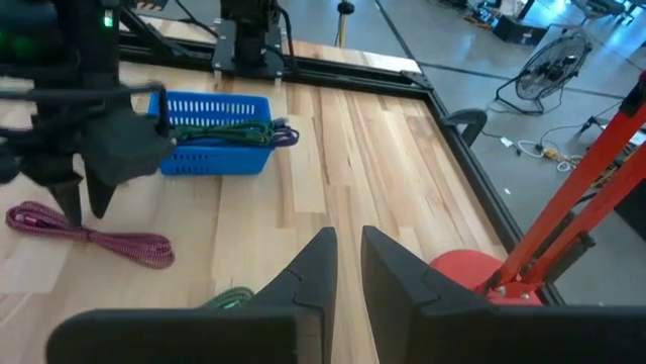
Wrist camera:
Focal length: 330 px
Q1. Is the blue basket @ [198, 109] on the left or right of the gripper as seen in the photo?
A1. Left.

Q2. What's the remaining forward stroke to the blue basket? (Unit: inches)
A2. Approx. 14.5 inches.

